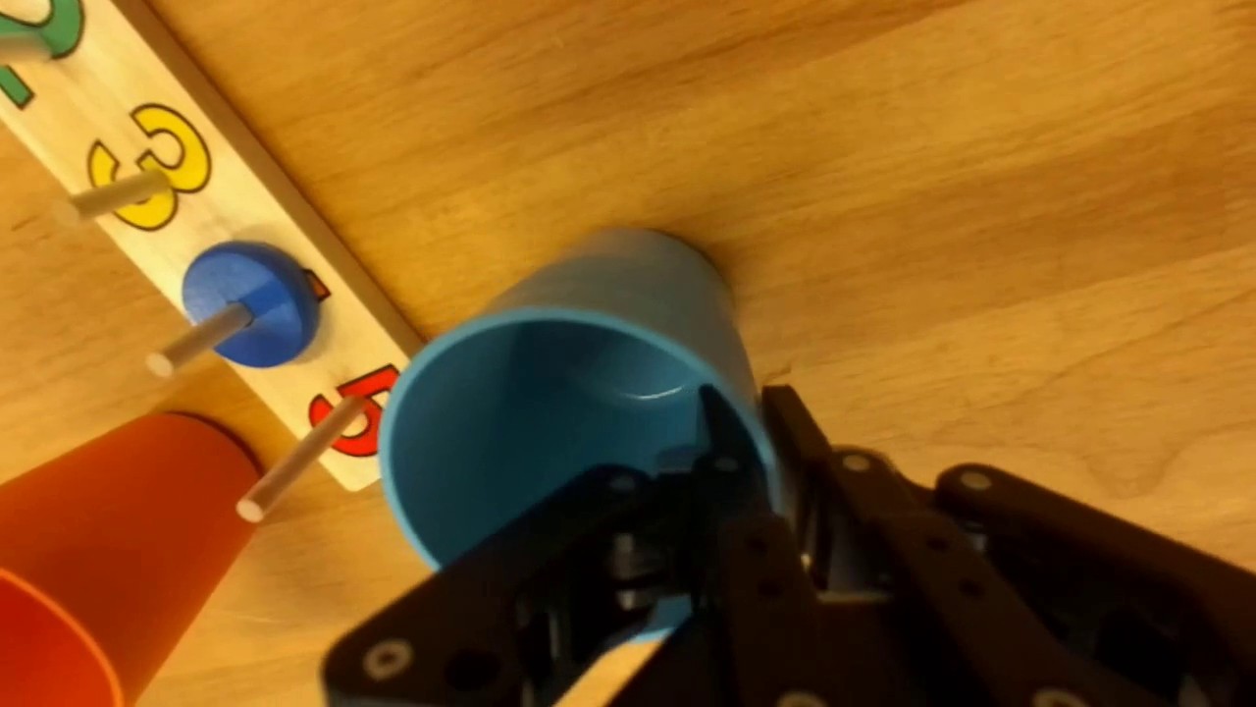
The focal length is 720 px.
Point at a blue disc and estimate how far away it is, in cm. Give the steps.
Location: (246, 273)
Edges: (210, 249), (296, 356)
Size in the image = sqrt((296 - 210)**2 + (356 - 249)**2) = 137 px
Actual size ~ 3.7 cm
Depth = focal length * actual size / size in the image = 720 * 3.7 / 137 = 19.4 cm
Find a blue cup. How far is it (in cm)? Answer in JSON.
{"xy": [547, 394], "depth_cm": 21.1}
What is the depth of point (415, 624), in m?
0.087
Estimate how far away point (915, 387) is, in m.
0.209
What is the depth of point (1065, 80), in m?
0.169
